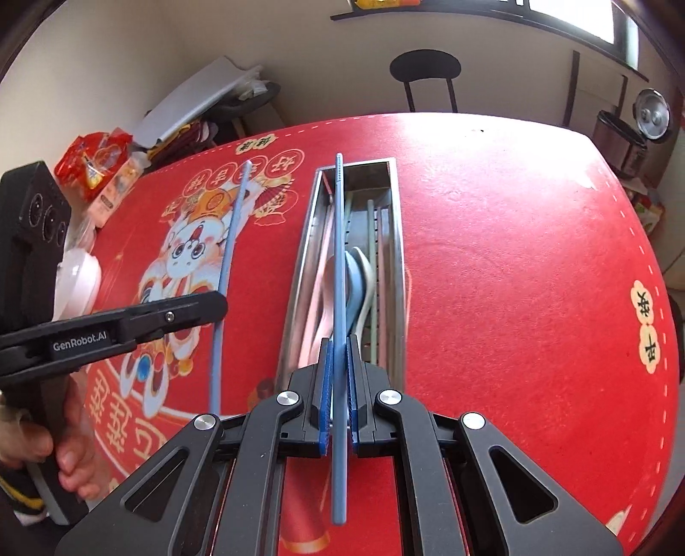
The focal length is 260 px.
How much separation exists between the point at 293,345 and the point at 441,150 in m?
0.33

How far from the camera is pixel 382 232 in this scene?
0.28 meters

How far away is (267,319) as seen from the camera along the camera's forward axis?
266 mm

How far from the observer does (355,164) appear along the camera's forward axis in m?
0.29

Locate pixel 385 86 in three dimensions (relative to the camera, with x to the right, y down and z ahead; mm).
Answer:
(204, -847, 886)

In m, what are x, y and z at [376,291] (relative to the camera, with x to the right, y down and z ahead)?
(0.035, 0.007, 0.238)

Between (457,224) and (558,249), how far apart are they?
12.4cm

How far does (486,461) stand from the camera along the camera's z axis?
0.158 feet

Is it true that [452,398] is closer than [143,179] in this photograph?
Yes

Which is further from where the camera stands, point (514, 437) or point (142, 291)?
point (142, 291)

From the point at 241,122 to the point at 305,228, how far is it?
106.2 centimetres

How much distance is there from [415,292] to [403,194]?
0.436 ft

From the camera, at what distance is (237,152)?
485 millimetres

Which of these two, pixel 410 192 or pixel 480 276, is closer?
pixel 480 276

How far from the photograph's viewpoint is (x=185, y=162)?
0.56m

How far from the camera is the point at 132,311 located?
0.298ft

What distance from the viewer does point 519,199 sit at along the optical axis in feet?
0.84

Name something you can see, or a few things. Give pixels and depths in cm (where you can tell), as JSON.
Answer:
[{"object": "red mat", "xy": [514, 257], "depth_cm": 22.6}, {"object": "pale pink spoon", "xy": [326, 274]}, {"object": "white spoon", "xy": [367, 278], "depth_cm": 22.4}]
